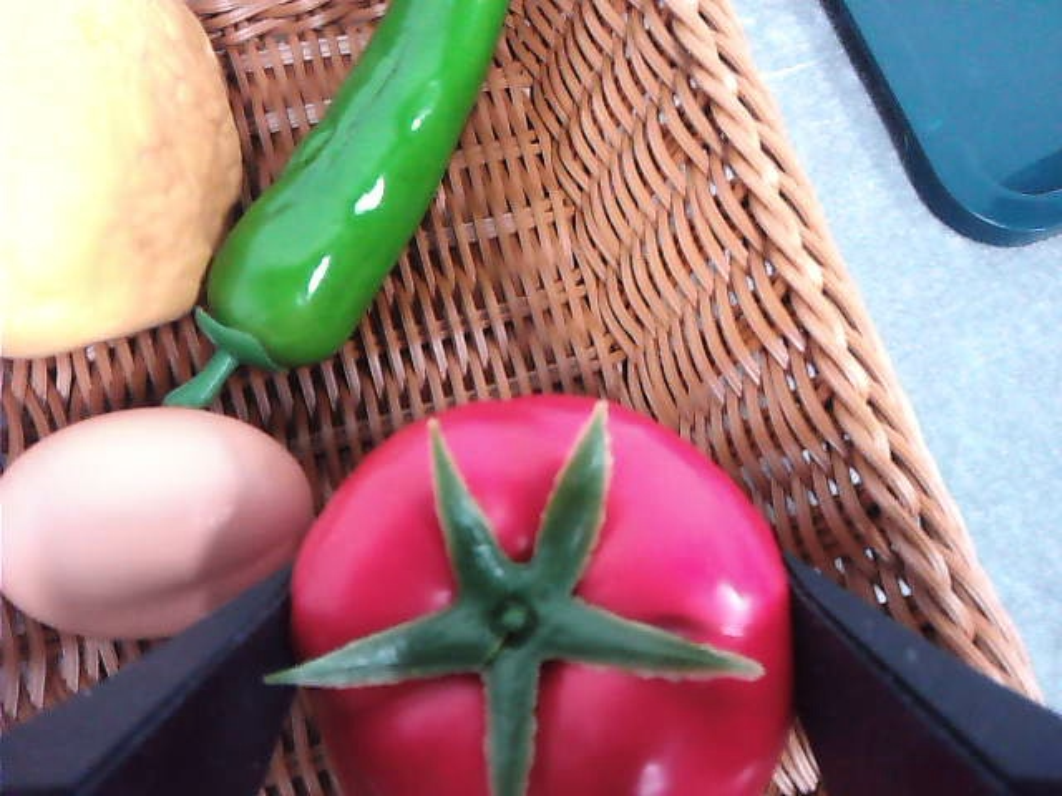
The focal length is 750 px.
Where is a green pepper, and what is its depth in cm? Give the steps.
Position in the image: (357, 184)
Edge pixels: (284, 169), (405, 244)
Apparent span = sqrt((405 - 284)^2 + (244 - 169)^2) = 142 px
Physical span ≈ 3.0 cm
Distance from the camera = focal length * physical span / apparent span = 750 * 3.0 / 142 = 15.8 cm
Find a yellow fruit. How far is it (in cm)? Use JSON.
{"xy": [100, 166], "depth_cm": 14.1}
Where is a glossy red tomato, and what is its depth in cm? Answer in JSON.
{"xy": [540, 549], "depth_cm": 10.5}
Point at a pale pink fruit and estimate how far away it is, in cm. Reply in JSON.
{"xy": [141, 523], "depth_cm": 13.5}
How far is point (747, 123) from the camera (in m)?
0.14
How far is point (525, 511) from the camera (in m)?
0.11
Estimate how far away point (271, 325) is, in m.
0.16
